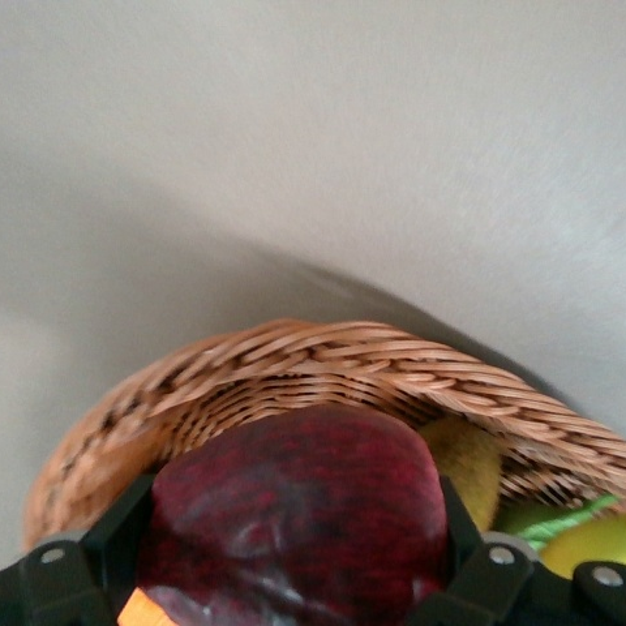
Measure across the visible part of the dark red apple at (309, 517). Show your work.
Real size ≈ 7.7 cm
Opposite edges: (151, 517), (446, 517)
Size in pixels = 446 − 151 = 295 px
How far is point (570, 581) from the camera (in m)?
0.101
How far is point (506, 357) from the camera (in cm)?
25.4
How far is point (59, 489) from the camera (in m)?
0.196
